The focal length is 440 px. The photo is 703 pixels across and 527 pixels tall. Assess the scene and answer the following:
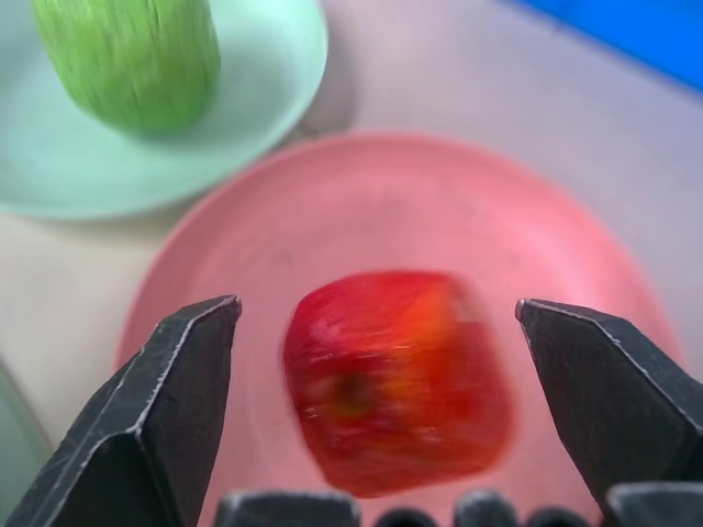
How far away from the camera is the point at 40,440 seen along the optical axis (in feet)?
0.486

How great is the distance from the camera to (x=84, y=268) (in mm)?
174

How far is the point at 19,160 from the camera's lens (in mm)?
183

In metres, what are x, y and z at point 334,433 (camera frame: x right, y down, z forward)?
(-0.003, 0.040, 0.102)

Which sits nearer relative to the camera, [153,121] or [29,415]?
[29,415]

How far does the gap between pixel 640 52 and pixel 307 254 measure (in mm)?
228

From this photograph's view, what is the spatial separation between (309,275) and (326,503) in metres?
0.128

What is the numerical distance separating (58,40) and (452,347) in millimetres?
174

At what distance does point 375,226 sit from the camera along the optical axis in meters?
0.190

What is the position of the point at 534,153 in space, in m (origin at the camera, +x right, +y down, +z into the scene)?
(0.097, -0.057, 0.223)

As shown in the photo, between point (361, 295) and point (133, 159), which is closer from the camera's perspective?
point (361, 295)

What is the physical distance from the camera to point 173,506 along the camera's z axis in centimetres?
6.3

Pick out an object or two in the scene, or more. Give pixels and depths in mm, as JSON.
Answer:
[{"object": "red apple", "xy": [397, 378], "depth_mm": 97}]

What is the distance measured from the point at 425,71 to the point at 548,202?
0.345ft

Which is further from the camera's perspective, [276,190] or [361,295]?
[276,190]

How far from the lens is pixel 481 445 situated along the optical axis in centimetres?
10.2

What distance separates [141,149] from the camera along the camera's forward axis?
0.188 metres

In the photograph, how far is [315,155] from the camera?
0.620ft
